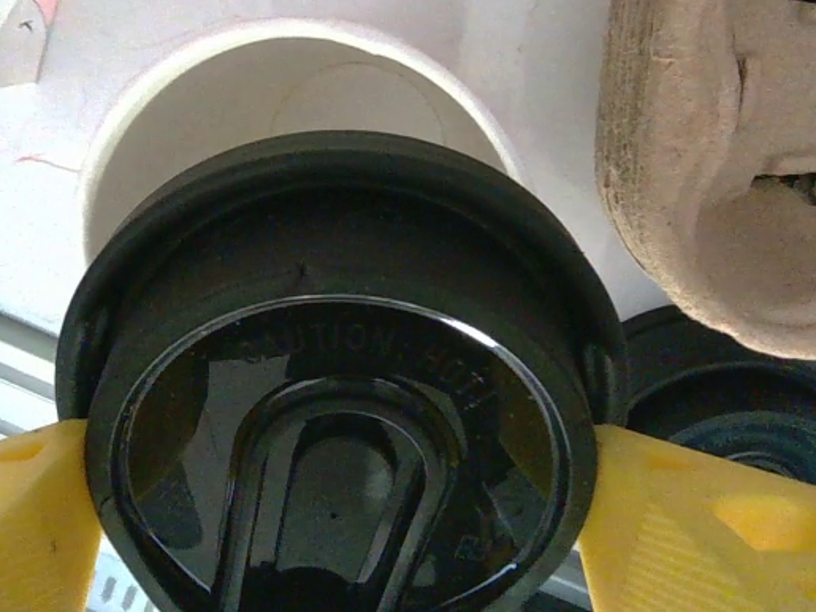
In a horizontally flipped copy of this photo, which side would the brown pulp carrier seen at (x=732, y=107) be on compared with the round black lid seen at (x=336, y=406), left or right?
left
In the OpenGL convention, where the camera looks down the negative z axis, which object has a z value nearer to zero, the round black lid seen at (x=336, y=406) or the brown pulp carrier seen at (x=732, y=107)?
the round black lid
Suppose the lens faces north horizontally: is the brown pulp carrier seen at (x=732, y=107) more to the east or west of the image centre?
east
If y counts upward from the bottom of the image, does max(y of the round black lid seen at (x=336, y=406), y of the brown pulp carrier seen at (x=732, y=107)) equal the y of the round black lid seen at (x=336, y=406)?
no
